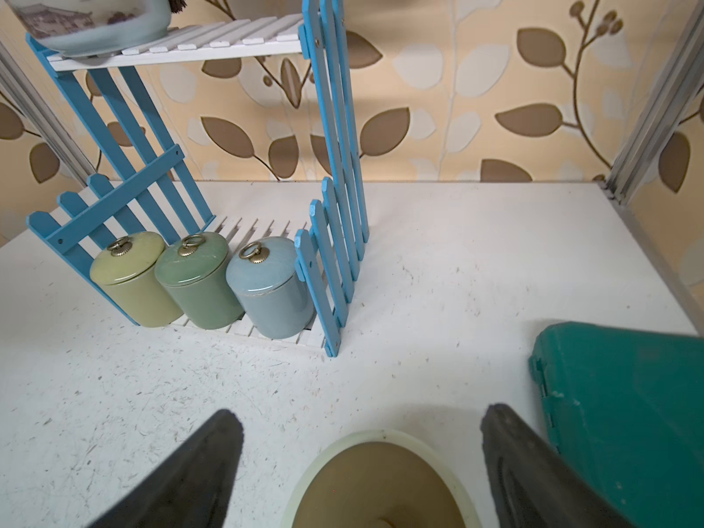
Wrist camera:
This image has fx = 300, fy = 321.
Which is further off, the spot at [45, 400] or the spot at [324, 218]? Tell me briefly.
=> The spot at [45, 400] is the more distant one.
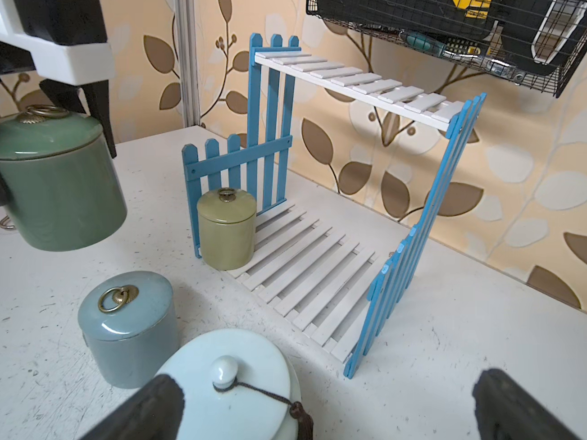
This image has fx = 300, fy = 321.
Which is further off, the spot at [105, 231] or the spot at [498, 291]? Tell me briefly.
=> The spot at [498, 291] is the more distant one.
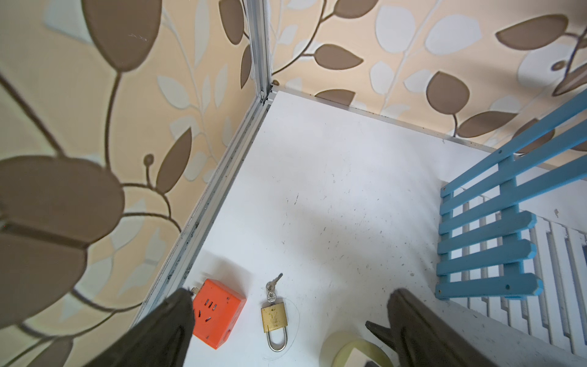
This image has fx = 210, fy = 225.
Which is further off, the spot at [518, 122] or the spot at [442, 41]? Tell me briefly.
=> The spot at [518, 122] is the more distant one.
